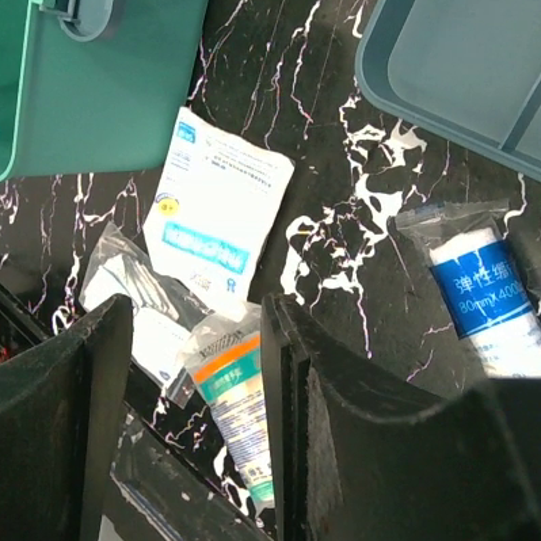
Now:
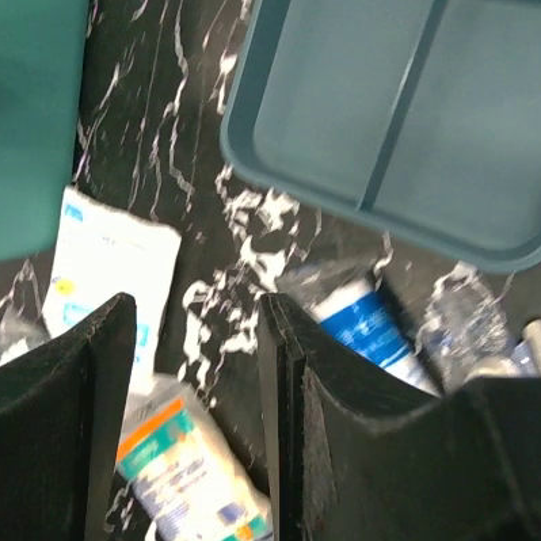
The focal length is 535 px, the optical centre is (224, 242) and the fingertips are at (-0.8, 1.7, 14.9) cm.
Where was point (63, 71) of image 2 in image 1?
out of view
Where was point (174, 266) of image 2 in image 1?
[282, 196]
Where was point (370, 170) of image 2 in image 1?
[518, 110]
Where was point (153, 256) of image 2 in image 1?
[260, 184]
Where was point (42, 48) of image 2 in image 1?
out of view
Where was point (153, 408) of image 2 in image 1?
[241, 336]
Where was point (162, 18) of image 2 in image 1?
out of view
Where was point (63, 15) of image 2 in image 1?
out of view
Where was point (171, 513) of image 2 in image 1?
[246, 438]
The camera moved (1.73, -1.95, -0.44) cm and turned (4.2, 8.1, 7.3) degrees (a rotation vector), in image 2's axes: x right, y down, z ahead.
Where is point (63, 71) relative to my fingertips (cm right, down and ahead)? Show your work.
Match in image 1: out of view, so can't triangulate
Depth: about 32.1 cm
Right of the camera = (x - centre x) * depth / focal length = (63 - 224) * 32.1 / 535 = -9.7 cm
Down from the camera = (y - centre y) * depth / focal length = (71 - 242) * 32.1 / 535 = -10.3 cm
Offset = (right, down, depth) - fingertips = (-9.7, -10.3, 32.1) - (-0.8, 1.7, 14.9) = (-8.9, -12.0, 17.2) cm
Between the fingers? no
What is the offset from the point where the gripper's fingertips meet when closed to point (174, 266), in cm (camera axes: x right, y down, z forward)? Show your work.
Match in image 1: (282, 196)
Lens distortion: small
Corrected for the turn = (282, 196) rotated by (-4.2, -8.1, -7.3) degrees = (202, 233)
Parallax in y = 233 - 266 = -33 px
Pixels from centre = 233 - 242 = -9 px
Depth = (focal length * move down - pixels from centre * move ahead) / parallax = (535 * (-1.95) - (-9) * (-0.44)) / (-33) = (-1043.25 - 3.96) / (-33) = -1047.21 / (-33) = 31.7 cm
Right of the camera = (x - centre x) * depth / focal length = (174 - 224) * 31.7 / 535 = -3.0 cm
Down from the camera = (y - centre y) * depth / focal length = (266 - 242) * 31.7 / 535 = 1.4 cm
Offset = (right, down, depth) - fingertips = (-3.0, 1.4, 31.7) - (-0.8, 1.7, 14.9) = (-2.2, -0.3, 16.8) cm
Between the fingers? no
